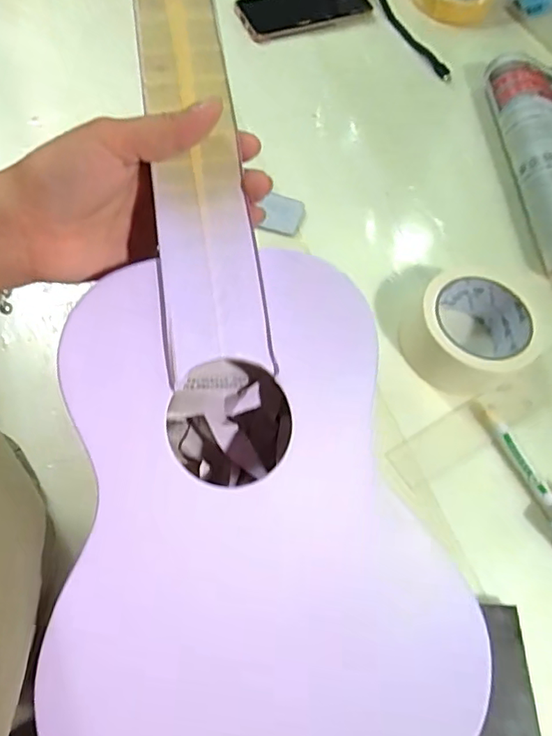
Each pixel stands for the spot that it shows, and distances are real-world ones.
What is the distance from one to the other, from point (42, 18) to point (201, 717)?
803mm

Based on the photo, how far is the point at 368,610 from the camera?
0.277 m

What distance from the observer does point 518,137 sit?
58.7cm

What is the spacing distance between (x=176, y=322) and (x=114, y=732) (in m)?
0.189

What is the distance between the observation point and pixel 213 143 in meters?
0.246

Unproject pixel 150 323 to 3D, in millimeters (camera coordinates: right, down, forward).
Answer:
(-62, -21, 239)

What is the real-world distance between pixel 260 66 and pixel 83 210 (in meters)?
0.517

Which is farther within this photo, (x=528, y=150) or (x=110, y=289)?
(x=528, y=150)

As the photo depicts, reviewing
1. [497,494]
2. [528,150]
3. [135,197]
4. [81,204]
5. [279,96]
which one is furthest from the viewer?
[279,96]

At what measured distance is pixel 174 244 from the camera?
238mm

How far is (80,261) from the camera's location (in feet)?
0.809

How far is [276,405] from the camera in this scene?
11.28 inches

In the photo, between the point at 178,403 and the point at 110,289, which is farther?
the point at 178,403

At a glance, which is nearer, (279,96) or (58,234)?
(58,234)

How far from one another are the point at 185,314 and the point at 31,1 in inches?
26.47

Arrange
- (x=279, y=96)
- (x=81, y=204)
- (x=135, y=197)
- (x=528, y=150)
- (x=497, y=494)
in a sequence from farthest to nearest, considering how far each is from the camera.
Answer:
(x=279, y=96) > (x=528, y=150) > (x=497, y=494) > (x=135, y=197) > (x=81, y=204)

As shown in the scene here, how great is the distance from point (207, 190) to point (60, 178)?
0.067m

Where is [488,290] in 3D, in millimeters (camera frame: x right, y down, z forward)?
(174, -68, 504)

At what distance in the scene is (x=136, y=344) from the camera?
0.783ft

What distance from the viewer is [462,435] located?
477 millimetres

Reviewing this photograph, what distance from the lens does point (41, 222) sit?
0.222 metres

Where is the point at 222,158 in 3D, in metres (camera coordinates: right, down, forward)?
(-0.029, -0.099, 0.249)

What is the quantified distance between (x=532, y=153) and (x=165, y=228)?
1.539 ft
